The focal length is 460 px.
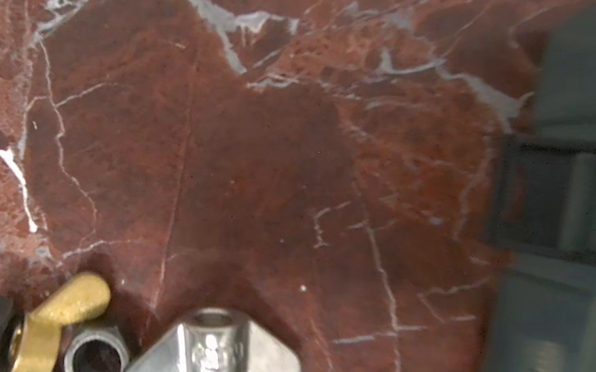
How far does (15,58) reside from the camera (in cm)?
13.0

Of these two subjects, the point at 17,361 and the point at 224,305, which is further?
the point at 224,305

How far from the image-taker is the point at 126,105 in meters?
0.137

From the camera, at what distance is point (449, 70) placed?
6.02 inches

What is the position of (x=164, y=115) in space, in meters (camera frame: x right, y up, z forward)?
(-0.043, 0.021, 0.139)

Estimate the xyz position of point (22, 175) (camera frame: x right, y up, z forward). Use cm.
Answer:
(-8.8, 0.3, 13.2)

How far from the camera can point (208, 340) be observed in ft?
0.413

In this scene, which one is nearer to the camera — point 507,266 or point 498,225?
point 498,225

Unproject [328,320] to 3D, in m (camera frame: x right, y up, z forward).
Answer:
(0.008, -0.040, 0.150)

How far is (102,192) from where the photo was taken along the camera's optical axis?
136 mm

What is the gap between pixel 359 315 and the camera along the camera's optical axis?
0.496 ft

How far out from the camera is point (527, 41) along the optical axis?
15.7cm

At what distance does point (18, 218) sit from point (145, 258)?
4.3 cm

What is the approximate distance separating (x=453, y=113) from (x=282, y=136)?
0.173ft

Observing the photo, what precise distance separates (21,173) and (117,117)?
3.5 centimetres

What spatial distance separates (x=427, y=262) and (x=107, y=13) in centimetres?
12.3

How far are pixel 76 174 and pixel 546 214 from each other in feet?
0.424

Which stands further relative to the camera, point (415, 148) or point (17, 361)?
point (415, 148)

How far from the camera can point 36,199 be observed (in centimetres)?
13.3

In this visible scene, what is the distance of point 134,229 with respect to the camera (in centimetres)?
13.9
